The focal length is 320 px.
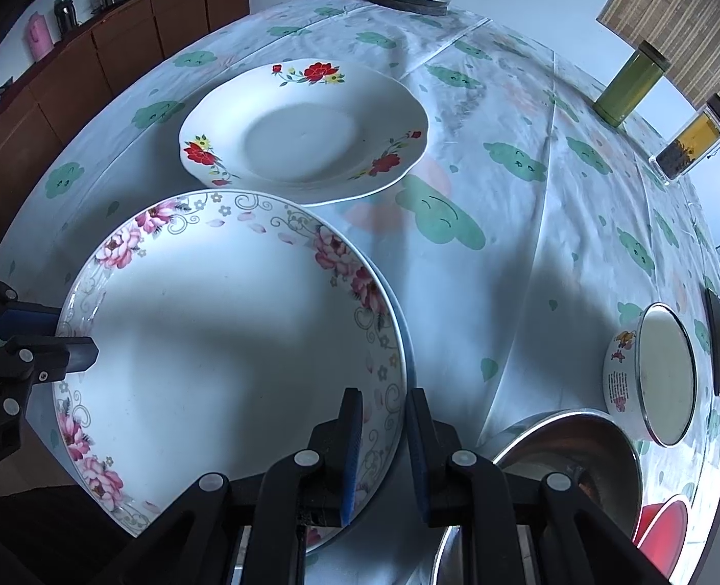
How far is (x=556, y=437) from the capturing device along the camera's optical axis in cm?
11.2

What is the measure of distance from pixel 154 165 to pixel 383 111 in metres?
0.191

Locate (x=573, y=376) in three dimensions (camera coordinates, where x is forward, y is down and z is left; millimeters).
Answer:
(174, 55, -146)

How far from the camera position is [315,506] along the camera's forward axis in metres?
0.060

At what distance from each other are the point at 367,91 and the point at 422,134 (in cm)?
7.7

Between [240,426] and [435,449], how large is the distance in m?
0.100

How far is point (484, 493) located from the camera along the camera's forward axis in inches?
2.22

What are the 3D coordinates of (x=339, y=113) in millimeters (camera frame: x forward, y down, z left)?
(237, -153, 20)

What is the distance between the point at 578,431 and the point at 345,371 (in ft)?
0.382

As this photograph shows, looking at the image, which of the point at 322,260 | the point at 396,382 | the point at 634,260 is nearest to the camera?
the point at 396,382

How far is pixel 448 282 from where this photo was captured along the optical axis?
0.185 meters

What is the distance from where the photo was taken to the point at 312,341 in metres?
0.151

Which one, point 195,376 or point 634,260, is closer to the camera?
point 195,376

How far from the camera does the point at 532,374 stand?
0.560 feet

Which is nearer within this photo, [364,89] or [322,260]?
[322,260]

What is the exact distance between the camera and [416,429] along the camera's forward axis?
0.087 m

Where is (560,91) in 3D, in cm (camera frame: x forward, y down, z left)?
(35.0, -33.5, -31.2)

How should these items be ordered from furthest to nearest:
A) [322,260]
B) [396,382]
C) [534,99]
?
[534,99] > [322,260] > [396,382]

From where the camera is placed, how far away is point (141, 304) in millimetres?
140

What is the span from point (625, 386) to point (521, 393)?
0.076 m

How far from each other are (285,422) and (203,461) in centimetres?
4.8

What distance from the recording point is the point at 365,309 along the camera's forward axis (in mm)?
142

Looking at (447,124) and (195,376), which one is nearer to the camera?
(195,376)
